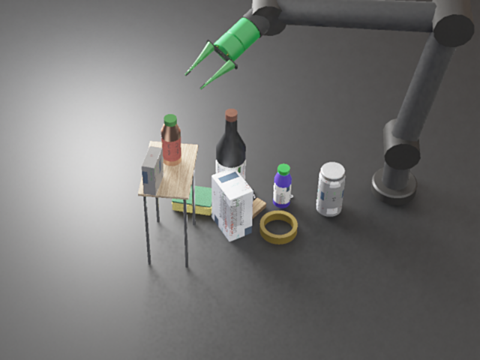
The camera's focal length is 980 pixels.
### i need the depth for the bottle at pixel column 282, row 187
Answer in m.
2.54

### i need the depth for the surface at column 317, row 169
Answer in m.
2.70

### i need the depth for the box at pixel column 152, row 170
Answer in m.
2.19

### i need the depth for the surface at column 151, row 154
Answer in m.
2.22

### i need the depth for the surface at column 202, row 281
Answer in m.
2.41

